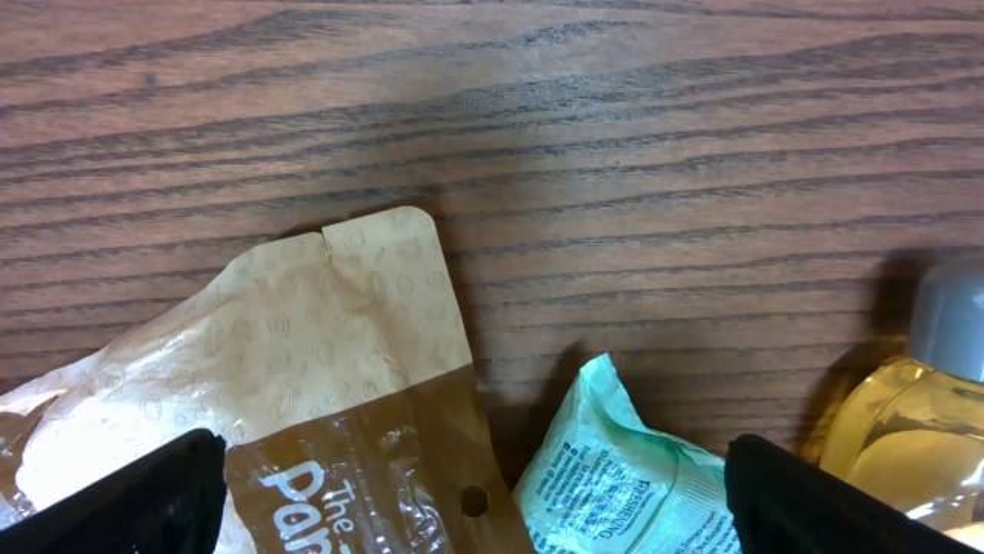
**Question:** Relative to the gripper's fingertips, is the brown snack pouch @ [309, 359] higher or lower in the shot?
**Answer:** The brown snack pouch @ [309, 359] is higher in the shot.

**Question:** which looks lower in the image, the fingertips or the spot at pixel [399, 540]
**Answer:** In the image, the spot at pixel [399, 540] appears lower than the fingertips.

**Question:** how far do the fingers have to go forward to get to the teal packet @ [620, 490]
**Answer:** Around 17 millimetres to go.

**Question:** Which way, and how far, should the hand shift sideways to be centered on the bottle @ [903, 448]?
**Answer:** Close to 104 millimetres to the right.

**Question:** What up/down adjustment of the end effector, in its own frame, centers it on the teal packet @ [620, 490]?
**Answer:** Approximately 27 millimetres down.

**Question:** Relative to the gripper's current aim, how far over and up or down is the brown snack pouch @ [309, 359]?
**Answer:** Slide 41 millimetres to the left and 5 millimetres up.

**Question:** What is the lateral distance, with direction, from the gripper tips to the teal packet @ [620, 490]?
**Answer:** Roughly 33 millimetres to the right.

